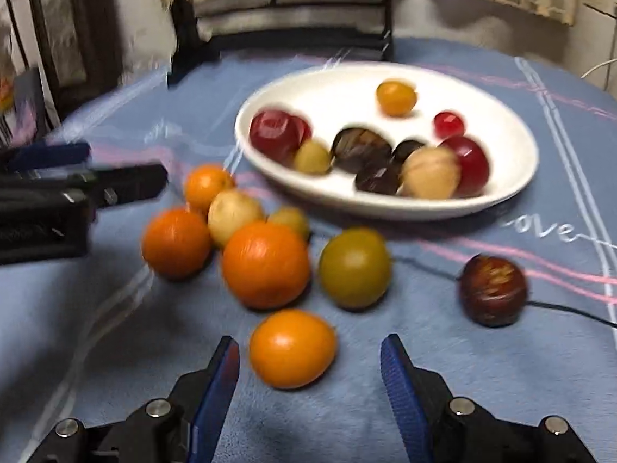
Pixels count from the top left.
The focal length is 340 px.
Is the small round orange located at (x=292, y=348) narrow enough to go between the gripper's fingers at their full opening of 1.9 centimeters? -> no
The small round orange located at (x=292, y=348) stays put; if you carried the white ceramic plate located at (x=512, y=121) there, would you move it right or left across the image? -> left
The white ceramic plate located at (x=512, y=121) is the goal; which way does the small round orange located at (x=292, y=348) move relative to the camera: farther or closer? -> farther
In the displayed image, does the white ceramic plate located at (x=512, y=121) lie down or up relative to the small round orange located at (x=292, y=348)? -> up
